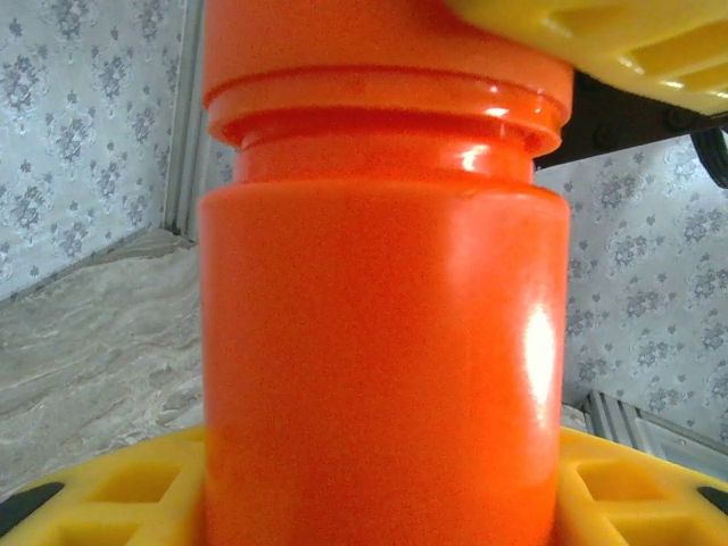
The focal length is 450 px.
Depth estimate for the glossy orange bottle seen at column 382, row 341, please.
That's 4.7 cm.
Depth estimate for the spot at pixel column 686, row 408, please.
Its depth is about 68.3 cm.
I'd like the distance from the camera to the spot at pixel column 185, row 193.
The camera is 71.5 cm from the spot at pixel column 185, row 193.
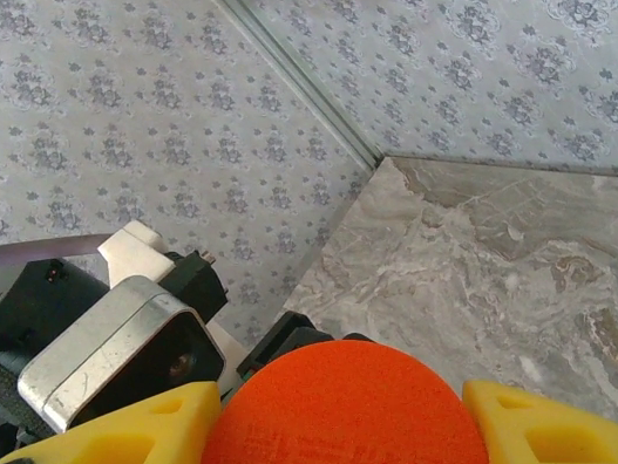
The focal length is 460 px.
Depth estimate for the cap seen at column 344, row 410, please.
That's 7.8 cm.
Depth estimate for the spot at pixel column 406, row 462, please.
Its depth is about 7.2 cm.
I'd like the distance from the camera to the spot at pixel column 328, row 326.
The camera is 70.2 cm from the spot at pixel column 328, row 326.
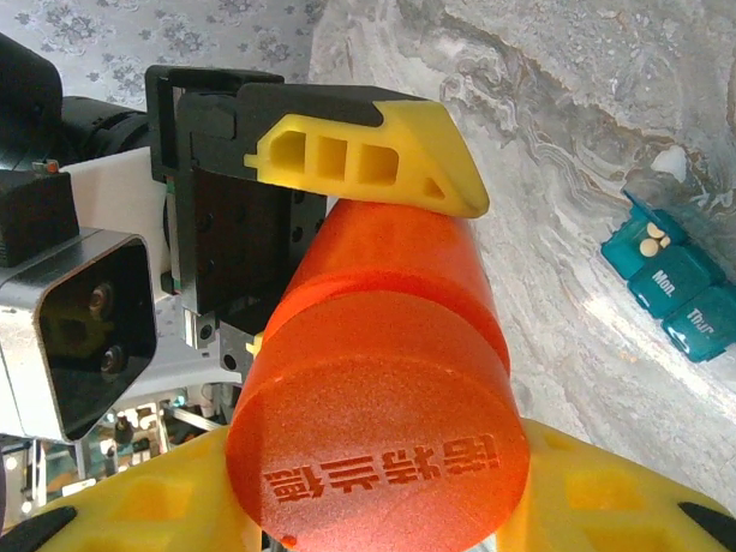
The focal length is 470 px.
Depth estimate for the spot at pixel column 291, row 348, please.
That's 7.5 cm.
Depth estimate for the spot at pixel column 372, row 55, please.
Its depth is about 52.8 cm.
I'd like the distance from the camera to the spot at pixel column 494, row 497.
The camera is 7.9 cm from the spot at pixel column 494, row 497.
